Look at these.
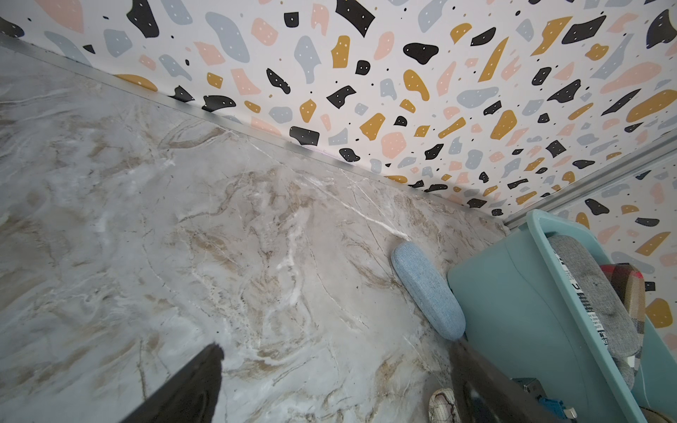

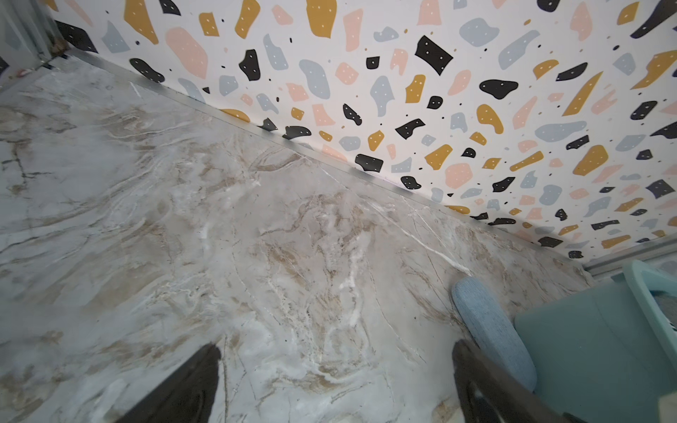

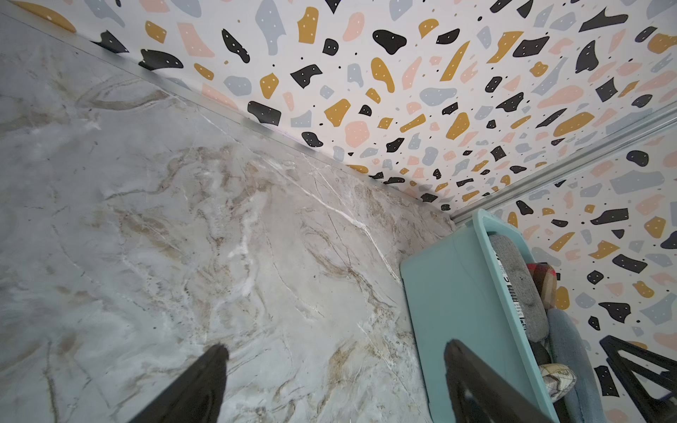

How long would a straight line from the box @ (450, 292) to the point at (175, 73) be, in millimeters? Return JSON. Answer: {"result_mm": 512}
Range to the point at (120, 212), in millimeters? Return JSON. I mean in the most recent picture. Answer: {"result_mm": 236}
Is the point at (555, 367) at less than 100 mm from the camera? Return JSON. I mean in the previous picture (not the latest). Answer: {"result": false}
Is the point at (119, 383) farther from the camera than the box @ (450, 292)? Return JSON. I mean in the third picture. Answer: {"result": false}
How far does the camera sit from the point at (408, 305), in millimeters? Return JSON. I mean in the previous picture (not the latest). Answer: {"result_mm": 353}
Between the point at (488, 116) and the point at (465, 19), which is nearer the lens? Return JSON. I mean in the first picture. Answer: {"result": "point at (465, 19)"}
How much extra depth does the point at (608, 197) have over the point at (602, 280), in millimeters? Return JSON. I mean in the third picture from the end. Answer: {"result_mm": 234}
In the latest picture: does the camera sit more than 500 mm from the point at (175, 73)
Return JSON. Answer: {"result": false}
